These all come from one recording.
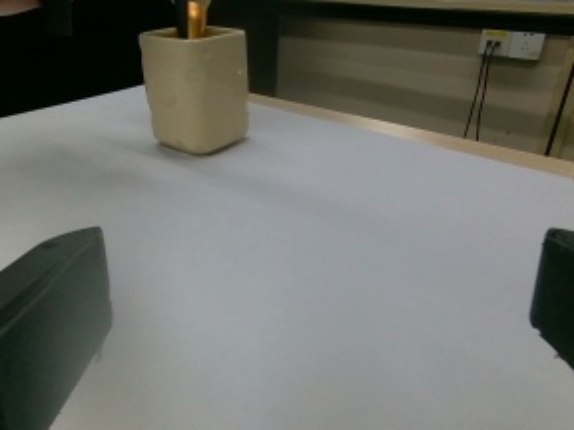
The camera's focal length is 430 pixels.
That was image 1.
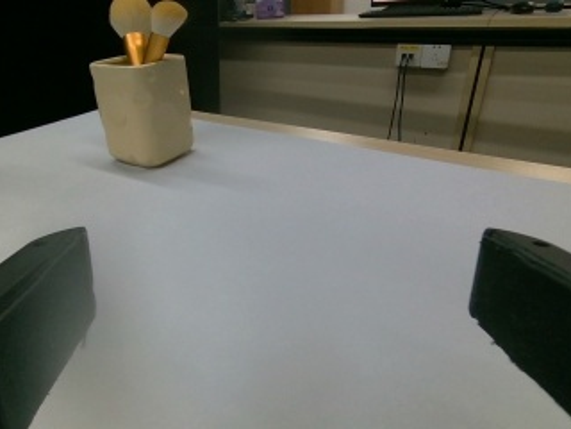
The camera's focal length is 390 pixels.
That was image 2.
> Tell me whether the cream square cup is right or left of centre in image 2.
Left.
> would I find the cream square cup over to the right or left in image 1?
Left.
